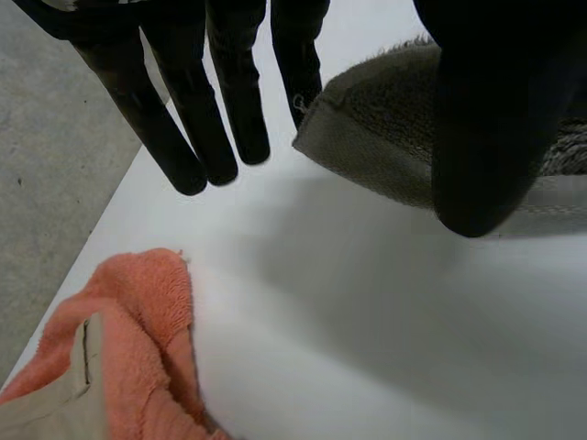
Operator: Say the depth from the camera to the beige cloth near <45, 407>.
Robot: 0.245 m
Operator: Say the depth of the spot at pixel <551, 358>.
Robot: 0.114 m
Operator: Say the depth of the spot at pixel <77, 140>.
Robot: 0.473 m
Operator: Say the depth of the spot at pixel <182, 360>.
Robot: 0.192 m
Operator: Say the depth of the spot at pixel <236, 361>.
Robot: 0.180 m
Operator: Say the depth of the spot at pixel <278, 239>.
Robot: 0.207 m
